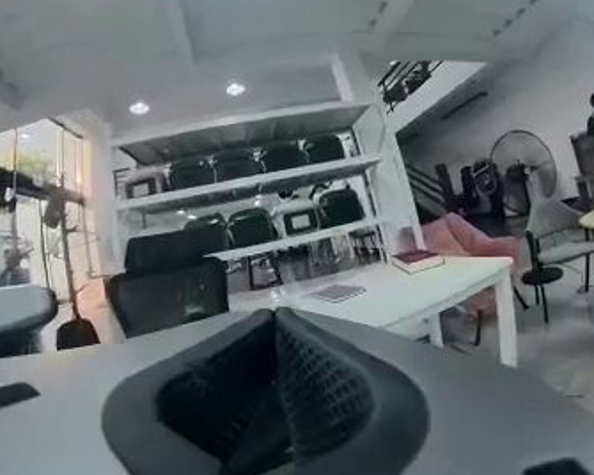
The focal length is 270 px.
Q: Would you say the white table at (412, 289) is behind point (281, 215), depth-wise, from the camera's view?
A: no
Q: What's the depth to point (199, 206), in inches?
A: ~89.9 inches
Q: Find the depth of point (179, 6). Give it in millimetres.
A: ~1432 millimetres
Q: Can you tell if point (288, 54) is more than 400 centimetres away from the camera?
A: no
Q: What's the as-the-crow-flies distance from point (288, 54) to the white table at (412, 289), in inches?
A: ~101.7 inches
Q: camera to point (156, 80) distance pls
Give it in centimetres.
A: ~220.8 centimetres
